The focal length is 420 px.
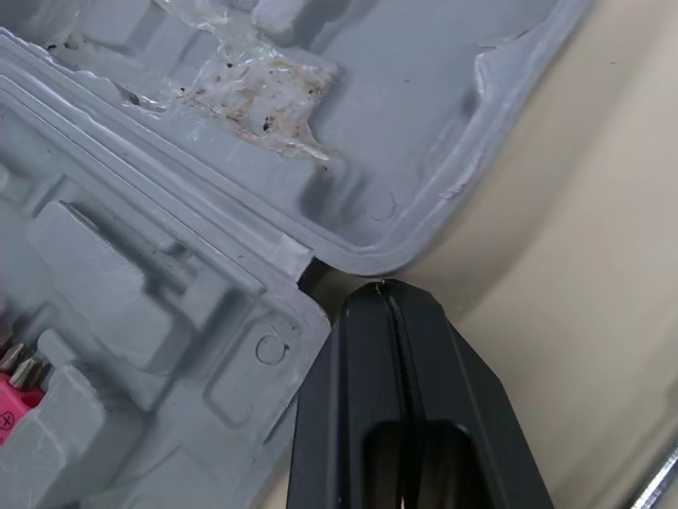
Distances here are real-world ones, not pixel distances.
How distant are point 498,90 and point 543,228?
3.3cm

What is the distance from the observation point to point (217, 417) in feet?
0.331

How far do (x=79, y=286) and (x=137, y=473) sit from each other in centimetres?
5.3

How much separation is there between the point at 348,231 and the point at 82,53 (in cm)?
12.1

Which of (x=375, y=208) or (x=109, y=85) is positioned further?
(x=109, y=85)

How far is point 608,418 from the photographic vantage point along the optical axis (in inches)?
3.32

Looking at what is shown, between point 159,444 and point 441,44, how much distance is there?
13.0 centimetres

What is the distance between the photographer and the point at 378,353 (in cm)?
6.7

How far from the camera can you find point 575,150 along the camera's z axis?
9.9 centimetres

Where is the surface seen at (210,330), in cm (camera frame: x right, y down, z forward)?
(-3.4, 1.9, 10.7)

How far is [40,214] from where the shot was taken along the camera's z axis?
0.401 ft

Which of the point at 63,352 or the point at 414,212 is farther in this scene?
the point at 63,352

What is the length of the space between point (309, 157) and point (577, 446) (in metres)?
0.089

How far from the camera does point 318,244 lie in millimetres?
91

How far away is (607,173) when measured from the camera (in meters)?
0.097

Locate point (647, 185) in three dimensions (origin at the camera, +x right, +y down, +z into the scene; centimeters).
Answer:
(7.0, -1.6, 9.4)

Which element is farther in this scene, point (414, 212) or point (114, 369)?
point (114, 369)

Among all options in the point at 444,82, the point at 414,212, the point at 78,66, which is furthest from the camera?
the point at 78,66

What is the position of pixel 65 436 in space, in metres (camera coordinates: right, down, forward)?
(-0.070, 0.046, 0.104)

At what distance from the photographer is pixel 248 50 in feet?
0.411

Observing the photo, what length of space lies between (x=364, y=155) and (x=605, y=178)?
2.31 inches

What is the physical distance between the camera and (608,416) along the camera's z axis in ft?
0.277

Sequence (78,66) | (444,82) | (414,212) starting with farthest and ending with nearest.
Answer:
(78,66), (444,82), (414,212)
